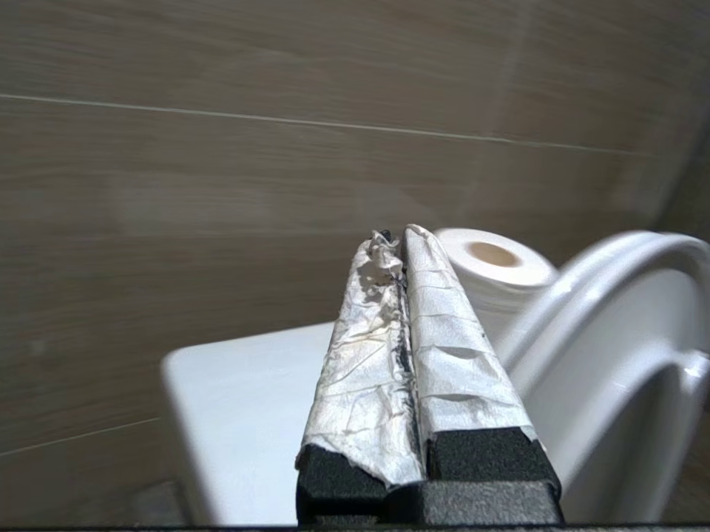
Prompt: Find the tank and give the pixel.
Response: [247, 399]

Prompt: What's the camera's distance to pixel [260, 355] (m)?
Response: 0.349 metres

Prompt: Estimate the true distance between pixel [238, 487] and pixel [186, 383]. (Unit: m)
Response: 0.085 metres

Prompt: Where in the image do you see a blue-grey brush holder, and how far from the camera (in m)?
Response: This image doesn't seem to have a blue-grey brush holder in it.

